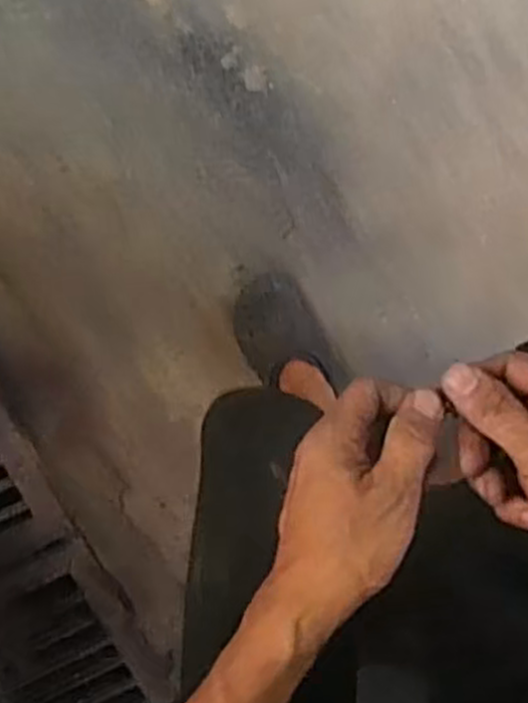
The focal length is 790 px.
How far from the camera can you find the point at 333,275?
4.106ft

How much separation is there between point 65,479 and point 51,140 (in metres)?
0.565

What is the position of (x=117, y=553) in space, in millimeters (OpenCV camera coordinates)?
(-254, 344, 1363)

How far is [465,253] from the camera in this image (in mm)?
1264

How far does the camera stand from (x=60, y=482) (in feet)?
4.409

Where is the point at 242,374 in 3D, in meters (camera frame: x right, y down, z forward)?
(-0.036, 0.035, 1.255)

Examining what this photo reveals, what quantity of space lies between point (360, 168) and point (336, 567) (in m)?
0.916

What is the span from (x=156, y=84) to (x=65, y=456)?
0.630m

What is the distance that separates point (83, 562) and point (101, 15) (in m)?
0.904

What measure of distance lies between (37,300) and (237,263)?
33.3 cm

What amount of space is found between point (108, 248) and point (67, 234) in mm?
68

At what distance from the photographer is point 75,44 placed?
3.825 ft

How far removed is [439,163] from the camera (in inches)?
48.43

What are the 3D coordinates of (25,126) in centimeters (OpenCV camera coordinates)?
(-37.0, -34.9, 118.6)

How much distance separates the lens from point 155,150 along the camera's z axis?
120.4 centimetres

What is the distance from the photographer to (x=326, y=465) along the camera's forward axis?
16.57 inches

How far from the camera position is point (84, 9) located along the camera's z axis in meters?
1.158

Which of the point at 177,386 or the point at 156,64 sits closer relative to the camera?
the point at 156,64

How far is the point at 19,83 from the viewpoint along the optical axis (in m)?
1.171
